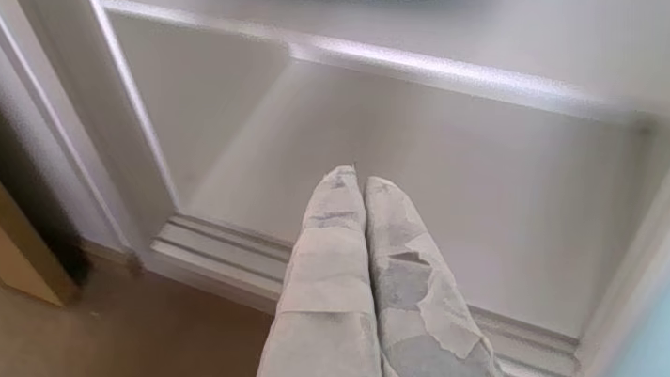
**Estimate the camera's range to the spot at pixel 607,210. [cm]**
About 107.0 centimeters

**Work out which of the spot at pixel 333,123 and the spot at pixel 187,39 is closer to the camera.**
The spot at pixel 187,39

**What's the range from the camera to the spot at pixel 230,255, in cm?**
About 107.3 centimeters

**quick q: the spot at pixel 583,188 under 260 centimeters from the cam?**
Yes

**Can you measure the spot at pixel 333,123 to the spot at pixel 206,126, in cm?**
About 27.0 centimeters

**How far is the spot at pixel 206,126 from me, looking through this camera, in cm?**
About 113.3 centimeters

**Quick one: depth of the spot at pixel 247,216, in cm?**
About 112.0 centimeters

